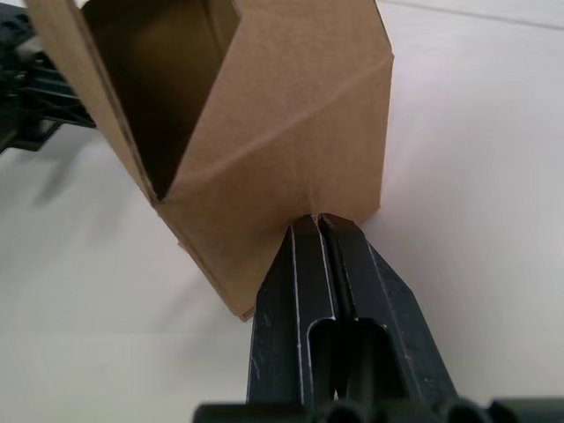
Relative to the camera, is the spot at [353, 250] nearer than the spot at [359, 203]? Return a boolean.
true
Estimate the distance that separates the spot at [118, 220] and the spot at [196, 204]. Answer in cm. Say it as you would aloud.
eleven centimetres
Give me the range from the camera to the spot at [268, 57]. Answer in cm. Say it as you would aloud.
seven centimetres
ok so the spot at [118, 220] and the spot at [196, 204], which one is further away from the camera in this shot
the spot at [118, 220]
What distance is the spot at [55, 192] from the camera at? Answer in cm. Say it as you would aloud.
eighteen centimetres
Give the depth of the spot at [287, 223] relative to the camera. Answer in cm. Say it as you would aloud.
nine centimetres
